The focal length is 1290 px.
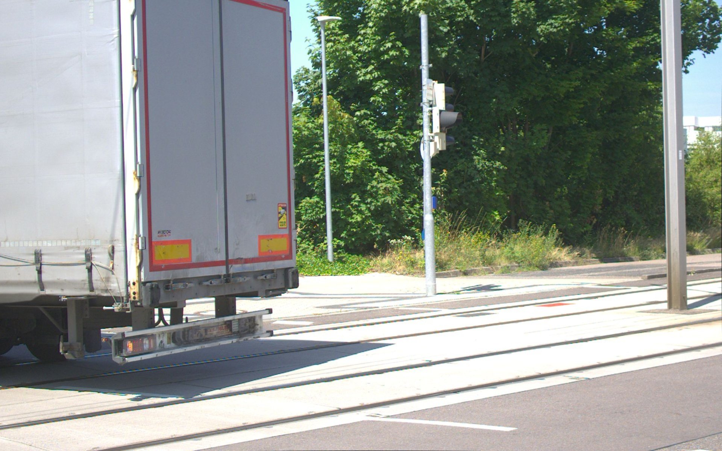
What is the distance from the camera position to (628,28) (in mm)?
30887

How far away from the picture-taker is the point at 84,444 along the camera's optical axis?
29.9ft

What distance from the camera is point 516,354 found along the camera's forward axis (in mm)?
13549

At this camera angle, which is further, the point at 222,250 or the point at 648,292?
the point at 648,292

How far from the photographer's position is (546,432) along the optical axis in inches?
349

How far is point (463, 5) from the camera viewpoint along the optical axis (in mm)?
28499

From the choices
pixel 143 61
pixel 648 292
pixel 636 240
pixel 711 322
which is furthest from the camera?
pixel 636 240

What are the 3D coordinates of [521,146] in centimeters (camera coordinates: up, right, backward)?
(173, 382, -3026)

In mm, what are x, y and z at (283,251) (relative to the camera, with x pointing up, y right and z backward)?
(-281, -695, -11893)

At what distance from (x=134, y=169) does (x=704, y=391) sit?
5019 millimetres

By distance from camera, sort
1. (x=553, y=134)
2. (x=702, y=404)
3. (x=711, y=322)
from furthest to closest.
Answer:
(x=553, y=134) → (x=711, y=322) → (x=702, y=404)

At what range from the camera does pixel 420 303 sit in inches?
767

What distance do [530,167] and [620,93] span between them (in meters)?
3.20

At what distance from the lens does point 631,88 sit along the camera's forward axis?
1274 inches

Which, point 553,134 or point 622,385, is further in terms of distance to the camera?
point 553,134

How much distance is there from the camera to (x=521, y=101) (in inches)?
1173

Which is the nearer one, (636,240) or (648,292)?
(648,292)

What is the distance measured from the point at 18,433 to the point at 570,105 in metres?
23.7

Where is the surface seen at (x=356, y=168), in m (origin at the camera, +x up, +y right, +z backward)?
(1.14, -0.05, -28.12)

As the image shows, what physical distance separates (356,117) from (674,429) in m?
19.7

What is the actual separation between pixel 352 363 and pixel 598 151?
20710 millimetres

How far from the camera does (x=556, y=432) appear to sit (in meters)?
8.94

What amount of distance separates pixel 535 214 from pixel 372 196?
565 cm
